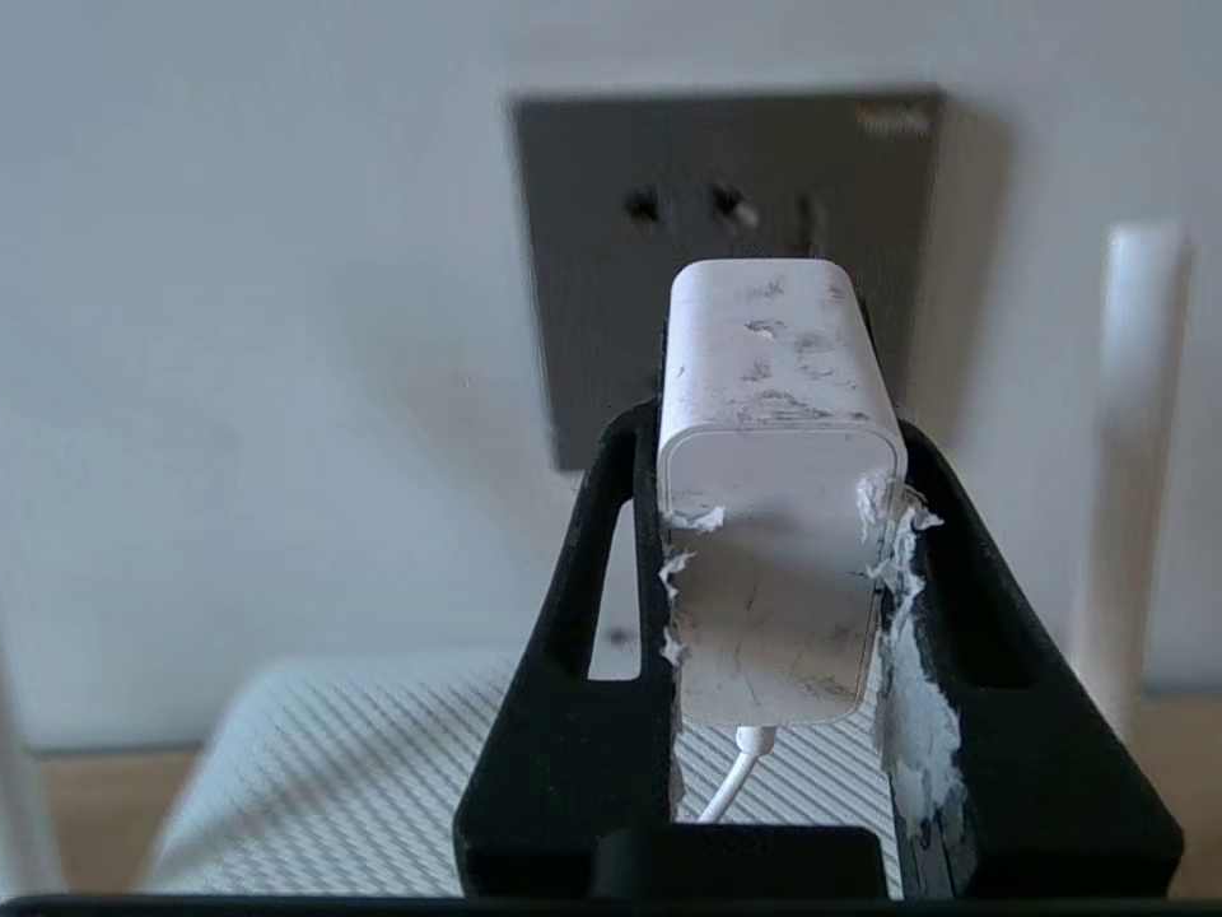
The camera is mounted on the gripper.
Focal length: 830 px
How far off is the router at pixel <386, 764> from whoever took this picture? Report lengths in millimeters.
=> 237 millimeters.
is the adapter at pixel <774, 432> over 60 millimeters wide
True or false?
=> False.
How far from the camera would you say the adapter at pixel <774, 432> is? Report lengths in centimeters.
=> 9.6 centimeters.
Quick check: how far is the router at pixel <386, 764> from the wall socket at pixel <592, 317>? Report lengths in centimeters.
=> 14.3 centimeters.
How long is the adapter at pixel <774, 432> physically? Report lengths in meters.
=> 0.068 meters.
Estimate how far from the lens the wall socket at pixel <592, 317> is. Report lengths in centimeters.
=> 19.3 centimeters.
